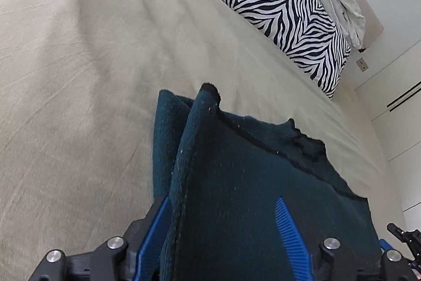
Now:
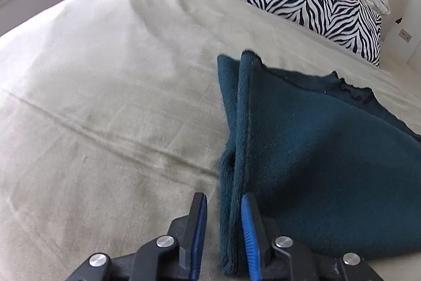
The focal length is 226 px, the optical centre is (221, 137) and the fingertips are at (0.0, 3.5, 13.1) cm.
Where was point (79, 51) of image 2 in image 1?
out of view
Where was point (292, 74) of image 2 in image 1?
[246, 122]
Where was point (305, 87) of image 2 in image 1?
[256, 141]
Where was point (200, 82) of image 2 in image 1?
[124, 143]
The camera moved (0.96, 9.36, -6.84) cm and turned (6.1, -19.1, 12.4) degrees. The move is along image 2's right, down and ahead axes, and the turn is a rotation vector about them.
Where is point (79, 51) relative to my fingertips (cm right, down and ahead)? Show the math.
Match in image 1: out of view, so can't triangulate
Depth by eye ≈ 22.9 cm
Right of the camera ≈ -18.0 cm
Down from the camera ≈ -10.9 cm
Offset = (right, down, depth) − fingertips = (-18.0, -10.9, 22.9) − (0.0, 3.5, 13.1) = (-18.0, -14.4, 9.8) cm
Would closing now pinch that exact spot? no
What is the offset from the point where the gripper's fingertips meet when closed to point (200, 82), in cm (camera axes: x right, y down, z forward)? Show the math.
Match in image 1: (124, 143)
Lens distortion: small
Without the rotation = (124, 143) rotated by (-6.1, 19.1, -12.4) degrees = (209, 177)
Parallax in y = 177 − 82 = 95 px
Pixels from centre = 177 − 137 = 40 px
Depth = (focal length × move down − pixels from centre × move ahead) / parallax = (226 × 9.36 − 40 × (-6.84)) / 95 = (2115.36 − (-273.6)) / 95 = 2388.96 / 95 = 25.1 cm
Right of the camera ≈ -2.4 cm
Down from the camera ≈ -6.3 cm
Offset = (right, down, depth) − fingertips = (-2.4, -6.3, 25.1) − (0.0, 3.5, 13.1) = (-2.4, -9.8, 12.0) cm
Would closing now pinch that exact spot? no
